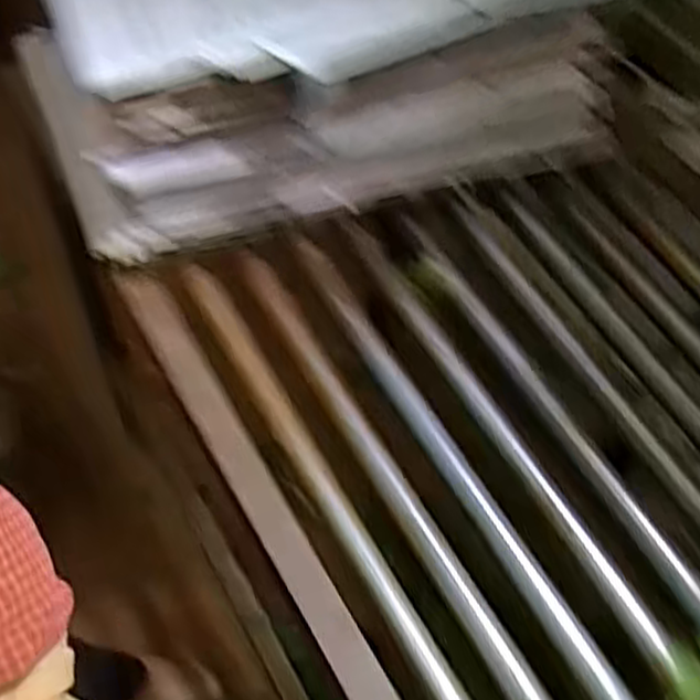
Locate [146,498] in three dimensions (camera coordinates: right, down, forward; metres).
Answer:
(-0.336, 0.244, 1.369)

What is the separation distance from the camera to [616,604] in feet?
1.841

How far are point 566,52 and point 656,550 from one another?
38.3 cm

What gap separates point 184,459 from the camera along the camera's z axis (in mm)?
1339

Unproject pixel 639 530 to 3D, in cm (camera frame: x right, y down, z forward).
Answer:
(20.8, 13.0, 60.9)

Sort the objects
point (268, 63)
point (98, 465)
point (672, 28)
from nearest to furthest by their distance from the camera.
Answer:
point (268, 63) → point (672, 28) → point (98, 465)

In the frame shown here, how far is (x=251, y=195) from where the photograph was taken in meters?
0.658

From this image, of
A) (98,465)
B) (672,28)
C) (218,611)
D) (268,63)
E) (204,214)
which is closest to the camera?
(268,63)

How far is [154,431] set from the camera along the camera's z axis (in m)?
1.358

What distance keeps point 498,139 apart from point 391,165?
86 mm

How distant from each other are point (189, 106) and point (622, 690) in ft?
1.618

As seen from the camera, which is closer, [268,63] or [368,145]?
[268,63]

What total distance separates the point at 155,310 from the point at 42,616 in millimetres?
331

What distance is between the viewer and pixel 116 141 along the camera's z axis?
62.3cm

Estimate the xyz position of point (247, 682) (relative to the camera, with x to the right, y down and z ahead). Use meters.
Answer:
(-0.149, 0.484, 1.202)

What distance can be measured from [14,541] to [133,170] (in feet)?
1.088

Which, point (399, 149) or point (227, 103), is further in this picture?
point (399, 149)

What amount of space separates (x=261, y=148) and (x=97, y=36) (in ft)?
0.802

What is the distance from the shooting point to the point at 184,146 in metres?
0.625

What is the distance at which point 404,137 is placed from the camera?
2.179 ft

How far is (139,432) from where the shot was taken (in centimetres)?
137.7

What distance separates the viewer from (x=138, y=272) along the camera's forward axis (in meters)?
0.663

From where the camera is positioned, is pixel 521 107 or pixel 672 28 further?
pixel 672 28
